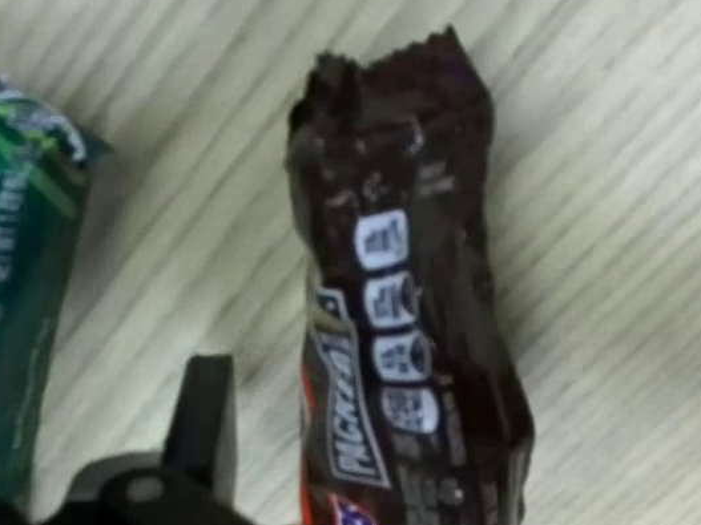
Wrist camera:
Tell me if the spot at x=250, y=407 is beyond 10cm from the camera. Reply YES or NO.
YES.
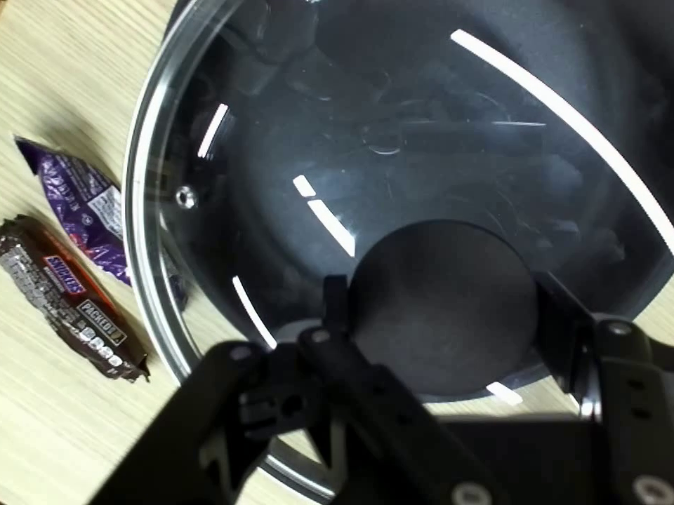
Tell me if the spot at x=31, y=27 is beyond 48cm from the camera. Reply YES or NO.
NO.
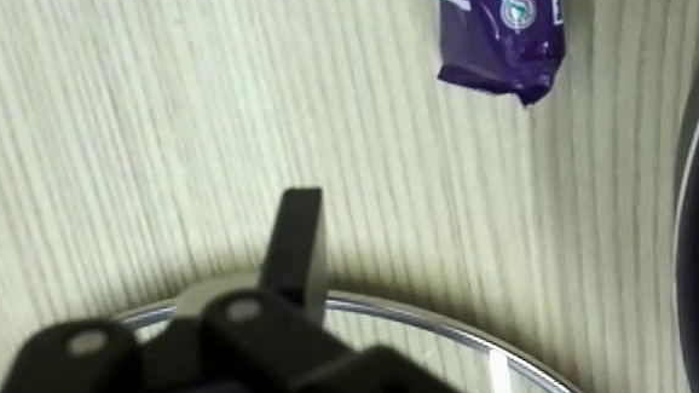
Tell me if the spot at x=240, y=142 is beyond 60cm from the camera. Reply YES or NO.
NO.
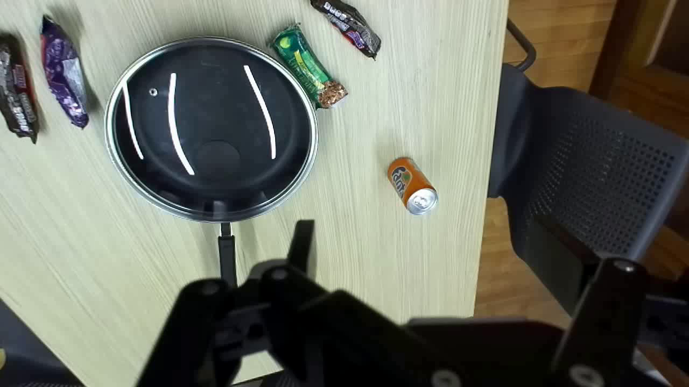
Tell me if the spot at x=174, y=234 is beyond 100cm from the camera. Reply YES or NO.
NO.
